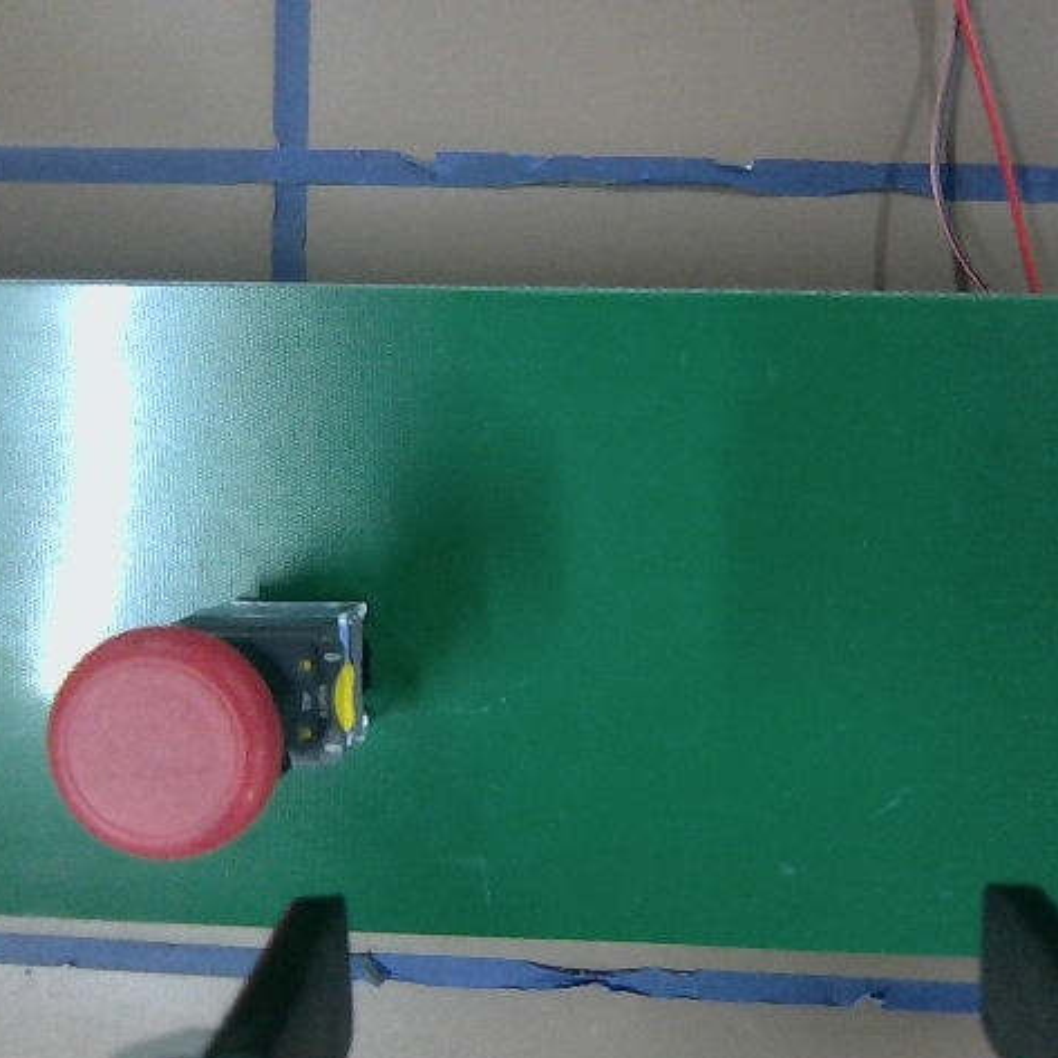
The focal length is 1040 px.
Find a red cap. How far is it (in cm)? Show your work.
Pixel: (166, 732)
Edges: (50, 742), (282, 742)
Apparent size = 282 - 50 = 232 px
Physical size: about 3.9 cm
Depth = focal length * physical size / apparent size = 1040 * 3.9 / 232 = 17.5 cm
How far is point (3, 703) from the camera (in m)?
0.24
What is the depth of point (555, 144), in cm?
29.2
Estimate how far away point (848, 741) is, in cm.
23.5
